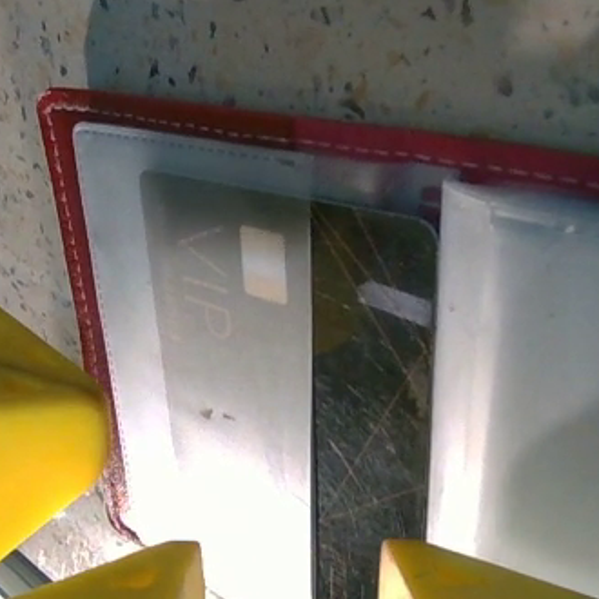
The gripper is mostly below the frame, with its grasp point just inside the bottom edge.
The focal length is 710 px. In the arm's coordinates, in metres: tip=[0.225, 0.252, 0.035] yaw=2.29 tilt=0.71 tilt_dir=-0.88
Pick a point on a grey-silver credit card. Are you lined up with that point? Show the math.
Grey-silver credit card: pixel (242, 396)
Where the gripper would land, going straight down: (380, 495)
Offset right in the picture ~ -0.028 m
Offset up in the picture ~ 0.007 m
Picture right, in the arm's axes = (cos(yaw), sin(yaw)) = (cos(2.29), sin(2.29)) = (-0.659, 0.752)
Picture up, in the arm's axes = (-sin(yaw), cos(yaw)) = (-0.752, -0.659)
Move = offset right * picture right + offset up * picture up = -0.028 * (-0.659, 0.752) + 0.007 * (-0.752, -0.659) = (0.013, -0.026) m
Goal = tip + move = (0.225, 0.252) + (0.013, -0.026) = (0.238, 0.226) m
Length of the move = sqrt(0.013**2 + (-0.026)**2) = 0.029 m
Lined up (within 0.02 m)? 0.029 >= 0.02, so no
